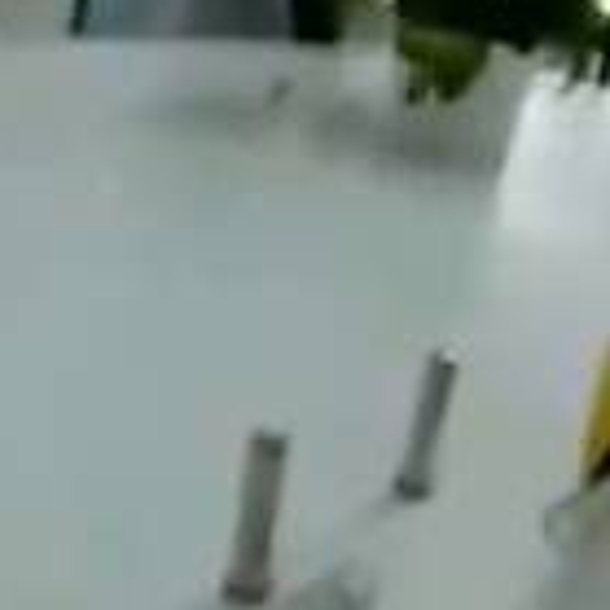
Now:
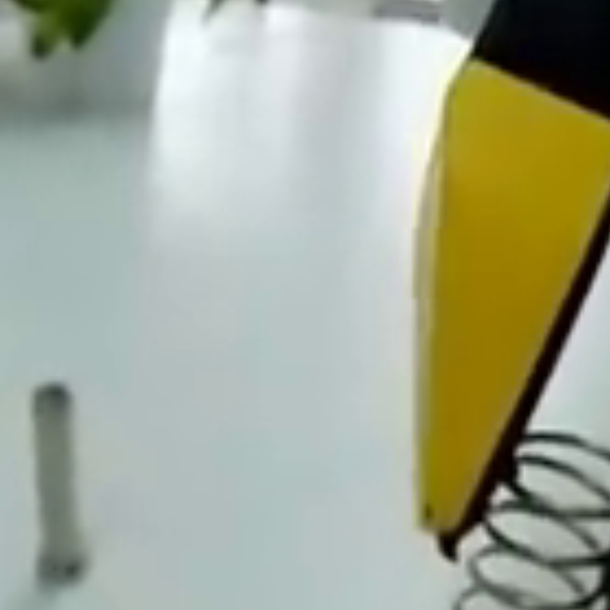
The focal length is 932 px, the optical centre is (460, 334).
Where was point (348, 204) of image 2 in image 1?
out of view
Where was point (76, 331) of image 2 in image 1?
[435, 331]
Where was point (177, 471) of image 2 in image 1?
[508, 445]
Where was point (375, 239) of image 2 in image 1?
out of view
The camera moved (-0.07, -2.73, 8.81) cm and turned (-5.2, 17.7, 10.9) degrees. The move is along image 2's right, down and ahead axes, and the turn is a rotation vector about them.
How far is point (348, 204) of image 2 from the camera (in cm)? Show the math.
Match in image 1: out of view, so can't triangulate
Depth ≈ 61.5 cm
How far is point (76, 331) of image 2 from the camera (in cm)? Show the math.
Match in image 1: (435, 331)
Lens distortion: too large to triangulate
Depth ≈ 38.2 cm
